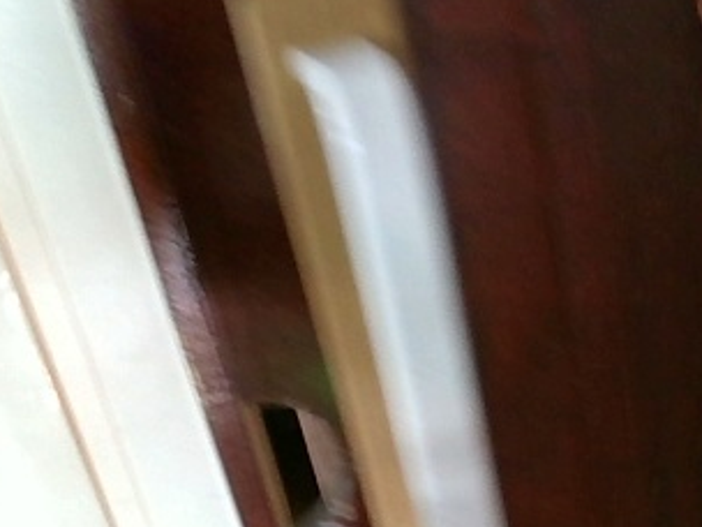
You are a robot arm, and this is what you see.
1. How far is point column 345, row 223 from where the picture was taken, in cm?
16.8 centimeters
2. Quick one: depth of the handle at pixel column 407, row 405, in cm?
17.3 centimeters
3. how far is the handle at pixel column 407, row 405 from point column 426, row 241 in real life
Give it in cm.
3.3 centimeters
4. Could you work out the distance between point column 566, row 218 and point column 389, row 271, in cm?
16.0 centimeters
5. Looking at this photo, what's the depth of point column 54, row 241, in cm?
28.7 centimeters
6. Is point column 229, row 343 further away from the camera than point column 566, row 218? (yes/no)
No
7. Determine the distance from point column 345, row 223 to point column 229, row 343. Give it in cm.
7.5 centimeters
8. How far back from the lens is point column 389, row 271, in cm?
16.4 centimeters
